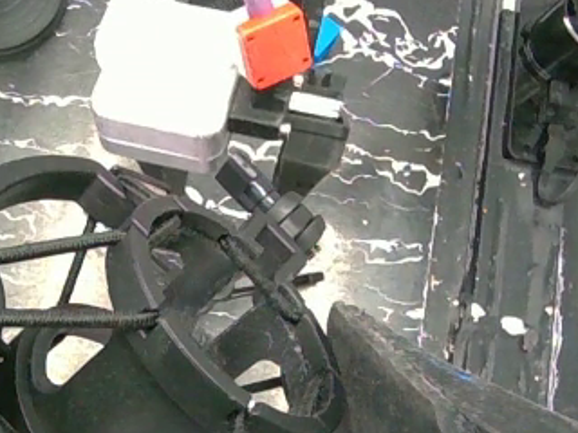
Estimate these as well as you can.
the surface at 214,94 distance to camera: 20.1 cm
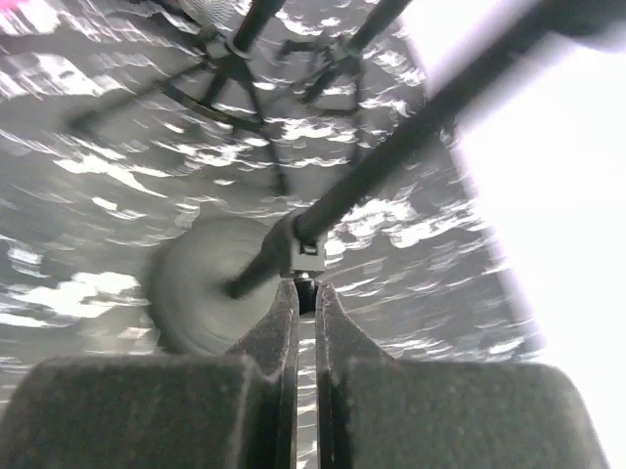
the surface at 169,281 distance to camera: 26.2 cm
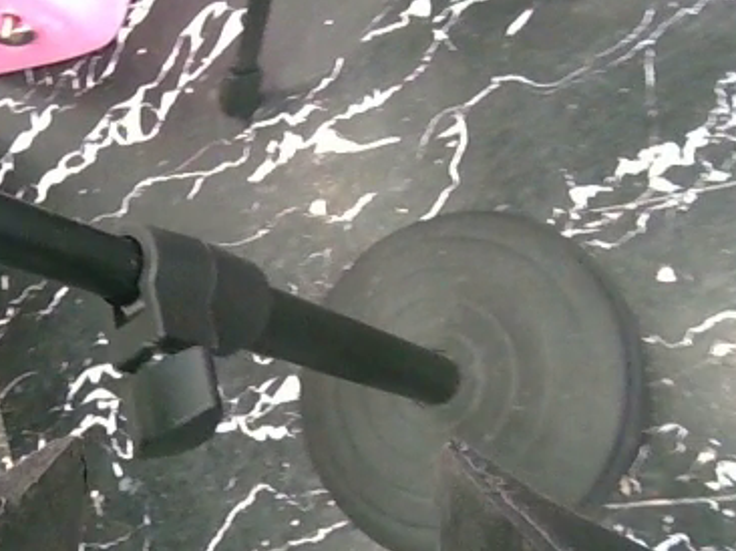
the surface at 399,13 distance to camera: 31.3 cm
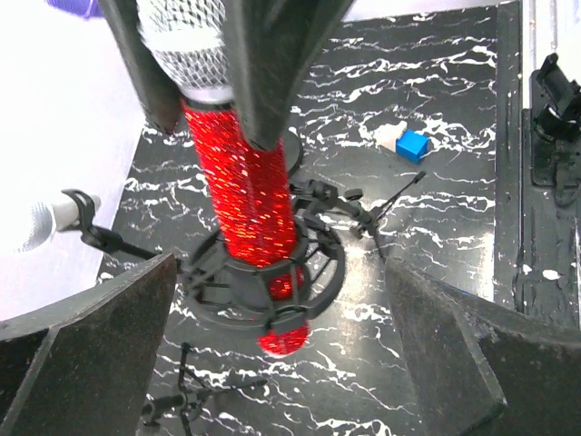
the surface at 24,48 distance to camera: 56.6 cm
